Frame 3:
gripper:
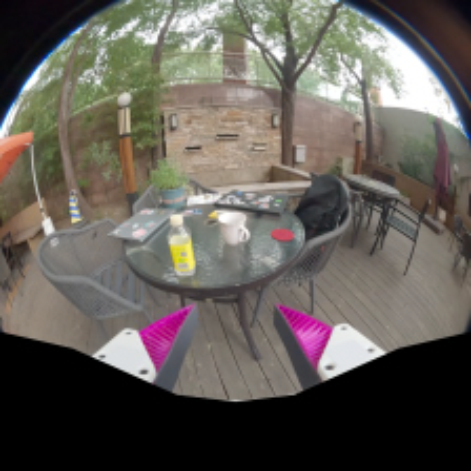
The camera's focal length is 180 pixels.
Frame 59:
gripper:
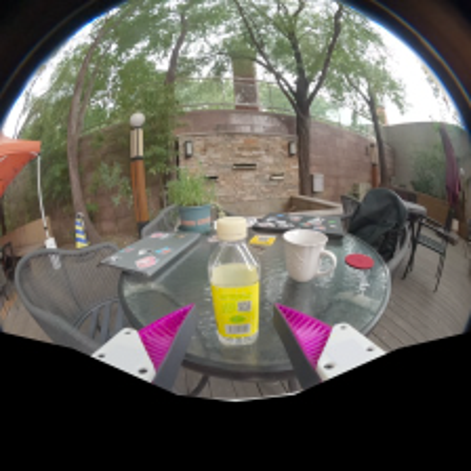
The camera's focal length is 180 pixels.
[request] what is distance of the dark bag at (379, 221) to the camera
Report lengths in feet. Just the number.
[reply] 2.2
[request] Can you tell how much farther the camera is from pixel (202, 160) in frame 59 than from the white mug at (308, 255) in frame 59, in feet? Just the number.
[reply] 9.6
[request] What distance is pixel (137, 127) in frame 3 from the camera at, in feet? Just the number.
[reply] 7.5
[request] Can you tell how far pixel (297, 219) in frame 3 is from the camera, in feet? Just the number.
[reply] 2.9
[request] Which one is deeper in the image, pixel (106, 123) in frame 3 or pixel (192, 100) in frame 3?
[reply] pixel (192, 100) in frame 3
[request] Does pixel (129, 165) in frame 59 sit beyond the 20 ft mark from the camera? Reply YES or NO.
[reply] NO.
